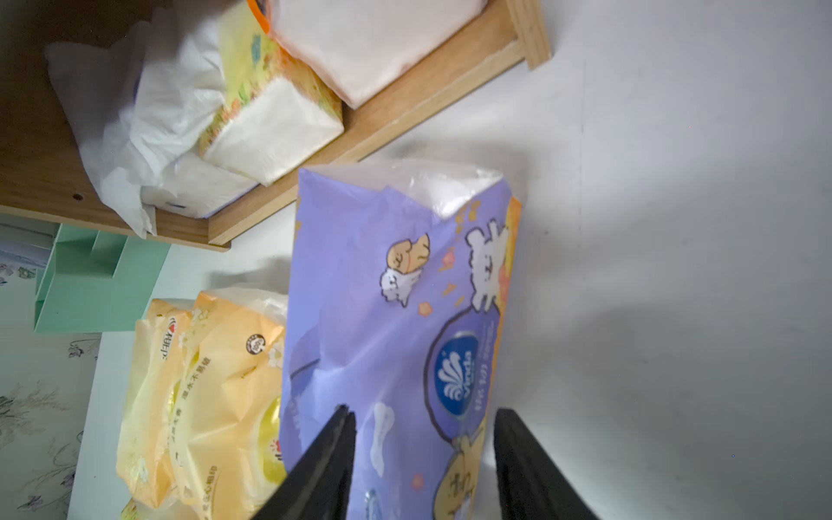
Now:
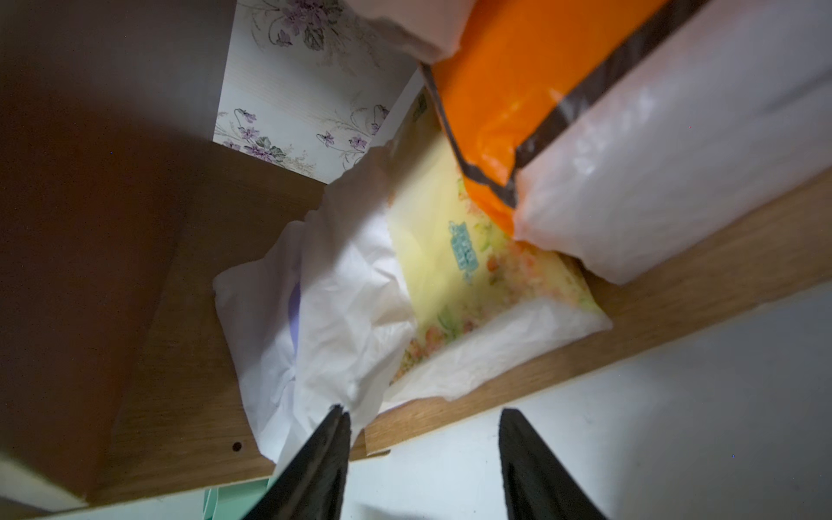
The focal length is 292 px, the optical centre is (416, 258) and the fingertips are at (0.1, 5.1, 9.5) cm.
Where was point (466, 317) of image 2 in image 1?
[251, 90]
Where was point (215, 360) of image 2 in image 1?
[51, 123]
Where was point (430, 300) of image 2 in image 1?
[235, 82]
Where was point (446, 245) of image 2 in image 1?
[249, 47]
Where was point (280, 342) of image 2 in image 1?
[124, 117]
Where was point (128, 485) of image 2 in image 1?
out of view
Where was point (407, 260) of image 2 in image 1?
[226, 55]
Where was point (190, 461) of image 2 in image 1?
[26, 191]
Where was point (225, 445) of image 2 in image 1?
[65, 192]
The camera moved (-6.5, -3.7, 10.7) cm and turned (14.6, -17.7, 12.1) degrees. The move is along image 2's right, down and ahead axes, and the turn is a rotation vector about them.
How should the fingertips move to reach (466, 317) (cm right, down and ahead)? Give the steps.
In image 1: (251, 90)
Lens distortion: small
Without the rotation = (251, 90) rotated by (-14.6, 17.7, -12.1) degrees = (346, 212)
Shift in x = 346 − 466 = -120 px
Pixels from centre = 346 − 416 = -70 px
Depth = (focal length × move right − pixels from centre × move ahead) ÷ shift = (292 × (-6.5) − (-70) × 10.7) ÷ (-120) = (-1898 − (-749)) ÷ (-120) = -1149 ÷ (-120) = 9.6 cm
Right of the camera = (x − centre x) × depth ÷ focal length = (466 − 416) × 9.6 ÷ 292 = 1.6 cm
Down from the camera = (y − centre y) × depth ÷ focal length = (317 − 258) × 9.6 ÷ 292 = 1.9 cm
Offset = (right, down, depth) − fingertips = (1.6, 1.9, 9.6) − (0.1, 5.1, 9.5) = (1.5, -3.2, 0.1) cm
If I closed now, would that point be between the fingertips? no
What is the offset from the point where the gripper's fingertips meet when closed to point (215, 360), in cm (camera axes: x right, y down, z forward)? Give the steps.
In image 1: (51, 123)
Lens distortion: small, but non-square pixels can throw off triangulation
Depth by eye ≈ 18.7 cm
Right of the camera ≈ -12.9 cm
Down from the camera ≈ 6.1 cm
Offset = (right, down, depth) − fingertips = (-12.9, 6.1, 18.7) − (0.1, 5.1, 9.5) = (-13.0, 1.0, 9.2) cm
If I closed now, would that point be between the fingertips? no
